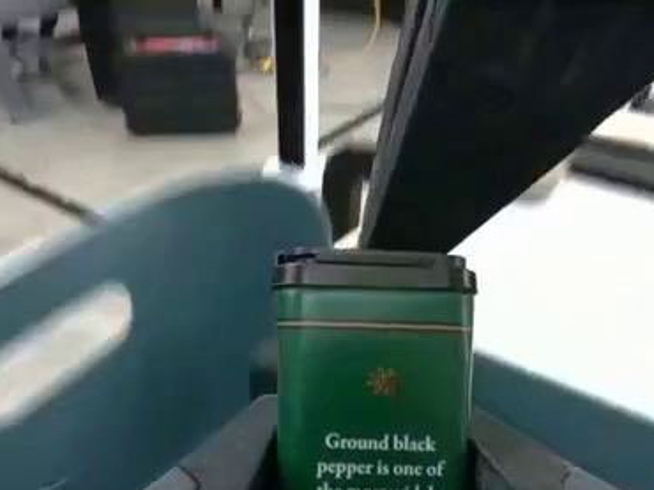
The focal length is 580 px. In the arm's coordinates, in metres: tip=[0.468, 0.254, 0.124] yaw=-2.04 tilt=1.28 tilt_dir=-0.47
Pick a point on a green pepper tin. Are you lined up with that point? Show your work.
Green pepper tin: at (373, 443)
Where the gripper would land, going straight down: (362, 423)
Error right in the image: about 0.000 m
Error up in the image: about -0.021 m
Image right, in the arm's axes = (cos(yaw), sin(yaw)) = (cos(-2.04), sin(-2.04)) = (-0.452, -0.892)
Image up, in the arm's axes = (-sin(yaw), cos(yaw)) = (0.892, -0.452)
Move = error right * image right + error up * image up = 0.000 * (-0.452, -0.892) + (-0.021) * (0.892, -0.452) = (-0.019, 0.009) m
New position = tip + move = (0.468, 0.254) + (-0.019, 0.009) = (0.449, 0.263) m
Length of the move = sqrt((-0.019)^2 + 0.009^2) = 0.021 m
Lined up (within 0.02 m)? 0.021 >= 0.02, so no
